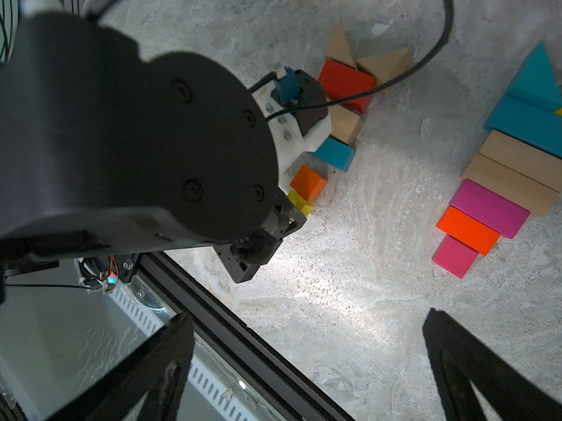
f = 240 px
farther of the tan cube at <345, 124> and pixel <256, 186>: the tan cube at <345, 124>
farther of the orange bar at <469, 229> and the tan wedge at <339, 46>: the tan wedge
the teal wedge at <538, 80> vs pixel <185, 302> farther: pixel <185, 302>
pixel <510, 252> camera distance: 0.216 metres
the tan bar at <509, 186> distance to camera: 0.205 metres
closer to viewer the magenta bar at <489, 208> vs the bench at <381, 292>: the magenta bar
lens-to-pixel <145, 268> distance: 0.421 metres
